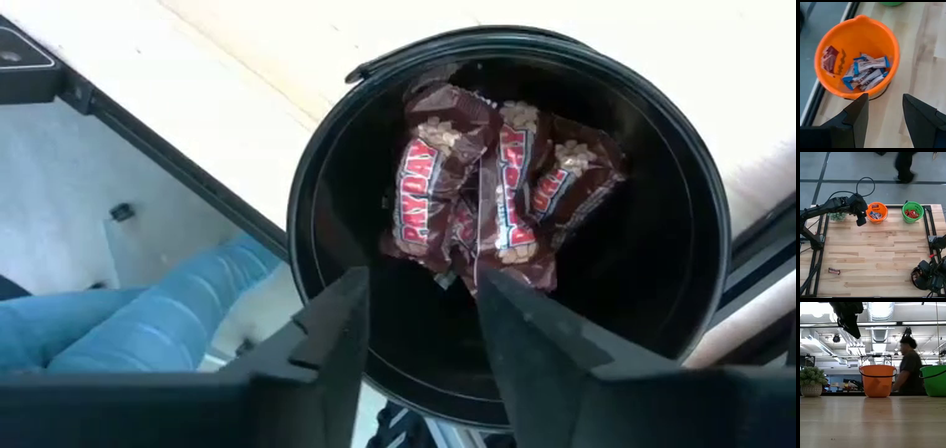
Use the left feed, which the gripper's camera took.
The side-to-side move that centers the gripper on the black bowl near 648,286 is 8.6 cm right.
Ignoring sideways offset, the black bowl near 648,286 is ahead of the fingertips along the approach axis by 4.0 cm.
